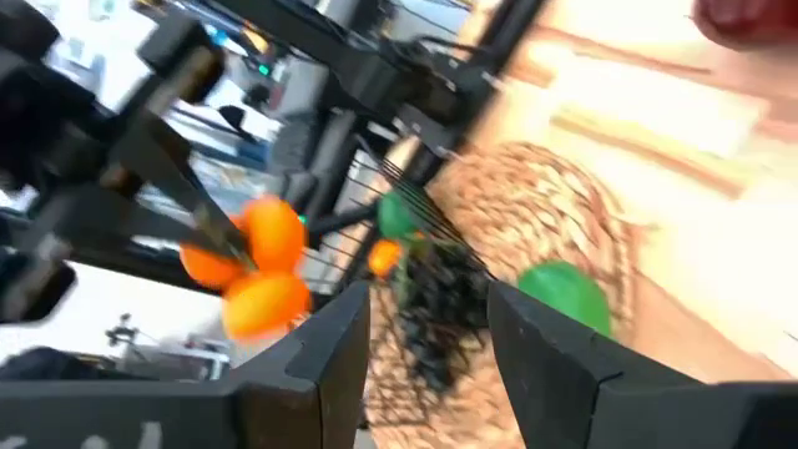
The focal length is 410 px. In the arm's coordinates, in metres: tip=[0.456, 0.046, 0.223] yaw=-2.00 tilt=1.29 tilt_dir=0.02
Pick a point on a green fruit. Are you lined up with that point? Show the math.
Green fruit: pixel (555, 282)
Spot straight below the gripper: (789, 419)
Error right in the image ~ -0.063 m
Error up in the image ~ 0.089 m
Image right, in the arm's axes = (cos(yaw), sin(yaw)) = (cos(-2.00), sin(-2.00)) = (-0.416, -0.909)
Image up, in the arm's axes = (-sin(yaw), cos(yaw)) = (0.909, -0.416)
Move = error right * image right + error up * image up = -0.063 * (-0.416, -0.909) + 0.089 * (0.909, -0.416) = (0.107, 0.020) m
Target = tip + move = (0.456, 0.046) + (0.107, 0.020) = (0.563, 0.066) m
Distance to move = sqrt(0.107**2 + 0.020**2) = 0.109 m
Lined up (within 0.02 m)? 0.109 >= 0.02, so no
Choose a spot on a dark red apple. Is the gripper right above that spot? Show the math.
Dark red apple: pixel (746, 24)
Spot straight below the gripper: (789, 419)
Error right in the image ~ 0.098 m (as if seen from straight overhead; perspective puts the point's pixel left of the landing spot)
Error up in the image ~ 0.188 m
Image right, in the arm's axes = (cos(yaw), sin(yaw)) = (cos(-2.00), sin(-2.00)) = (-0.416, -0.909)
Image up, in the arm's axes = (-sin(yaw), cos(yaw)) = (0.909, -0.416)
Move = error right * image right + error up * image up = 0.098 * (-0.416, -0.909) + 0.188 * (0.909, -0.416) = (0.130, -0.167) m
Target = tip + move = (0.456, 0.046) + (0.130, -0.167) = (0.586, -0.121) m
Distance to move = sqrt(0.130**2 + (-0.167)**2) = 0.212 m
Lined up (within 0.02 m)? 0.212 >= 0.02, so no
